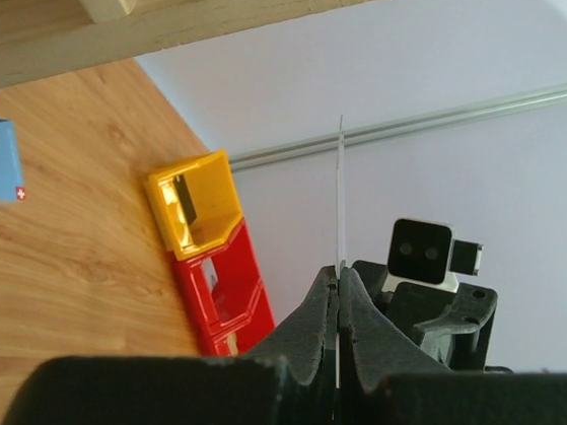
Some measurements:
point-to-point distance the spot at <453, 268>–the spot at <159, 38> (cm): 22.2
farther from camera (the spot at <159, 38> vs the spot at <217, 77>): spot at <217, 77>
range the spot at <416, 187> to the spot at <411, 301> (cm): 68.0
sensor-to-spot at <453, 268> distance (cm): 28.4
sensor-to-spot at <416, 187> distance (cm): 89.5
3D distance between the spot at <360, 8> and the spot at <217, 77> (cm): 26.1
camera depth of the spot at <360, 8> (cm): 65.3
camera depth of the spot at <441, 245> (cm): 28.5
